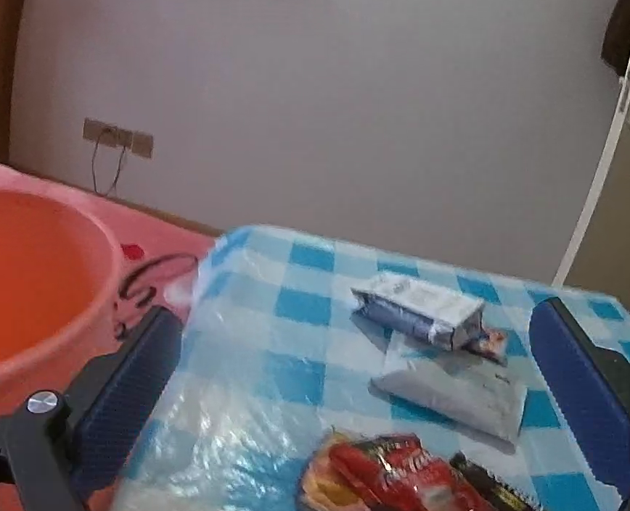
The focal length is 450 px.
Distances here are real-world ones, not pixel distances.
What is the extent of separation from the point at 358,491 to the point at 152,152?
5.349ft

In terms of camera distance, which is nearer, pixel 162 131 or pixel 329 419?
pixel 329 419

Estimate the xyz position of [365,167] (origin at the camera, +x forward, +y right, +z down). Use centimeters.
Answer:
(155.9, 17.9, -31.5)

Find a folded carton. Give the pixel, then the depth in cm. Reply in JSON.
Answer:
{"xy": [419, 312], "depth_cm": 40.4}

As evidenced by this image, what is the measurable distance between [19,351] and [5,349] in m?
0.012

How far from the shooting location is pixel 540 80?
4.362 ft

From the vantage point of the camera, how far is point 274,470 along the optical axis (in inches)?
11.10

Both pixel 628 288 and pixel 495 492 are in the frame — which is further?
pixel 628 288

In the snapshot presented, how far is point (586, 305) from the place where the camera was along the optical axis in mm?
583

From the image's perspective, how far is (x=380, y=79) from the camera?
4.638 feet

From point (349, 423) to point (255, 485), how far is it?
3.81 inches

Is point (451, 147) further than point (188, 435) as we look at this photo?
Yes

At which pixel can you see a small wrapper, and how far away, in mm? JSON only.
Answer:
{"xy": [488, 341], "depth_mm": 421}

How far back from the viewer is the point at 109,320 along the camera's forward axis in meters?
0.200

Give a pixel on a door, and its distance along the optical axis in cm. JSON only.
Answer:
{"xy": [615, 146], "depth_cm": 101.6}

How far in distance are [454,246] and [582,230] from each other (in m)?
0.566

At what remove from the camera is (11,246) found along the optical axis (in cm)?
27.1

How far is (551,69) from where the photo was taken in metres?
1.306

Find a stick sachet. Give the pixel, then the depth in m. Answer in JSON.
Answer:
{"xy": [521, 508], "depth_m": 0.254}

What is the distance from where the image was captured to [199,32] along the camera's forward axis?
55.96 inches

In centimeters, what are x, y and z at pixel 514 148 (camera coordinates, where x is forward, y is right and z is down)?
(145.3, 71.6, -37.2)

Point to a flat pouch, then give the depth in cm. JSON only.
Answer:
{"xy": [456, 392], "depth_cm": 35.4}

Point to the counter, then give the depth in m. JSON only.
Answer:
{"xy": [281, 291], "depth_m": 0.482}
